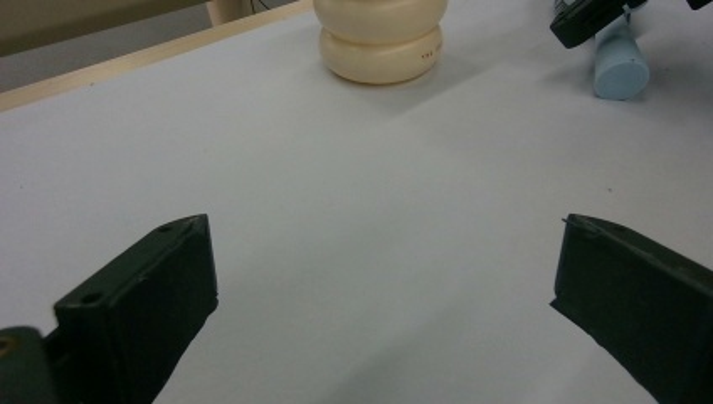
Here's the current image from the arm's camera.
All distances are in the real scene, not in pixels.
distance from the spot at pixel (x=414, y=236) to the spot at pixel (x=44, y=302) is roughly 18.7 cm
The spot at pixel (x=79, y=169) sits 24.6 cm from the camera.
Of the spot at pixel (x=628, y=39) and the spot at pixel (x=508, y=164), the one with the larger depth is the spot at pixel (x=628, y=39).
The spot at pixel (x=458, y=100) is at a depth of 27.8 cm.
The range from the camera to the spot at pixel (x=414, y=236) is 19.4 cm.
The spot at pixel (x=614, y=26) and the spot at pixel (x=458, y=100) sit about 14.4 cm from each other.
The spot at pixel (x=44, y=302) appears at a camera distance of 17.7 cm.
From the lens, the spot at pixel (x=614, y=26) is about 29.0 cm away.
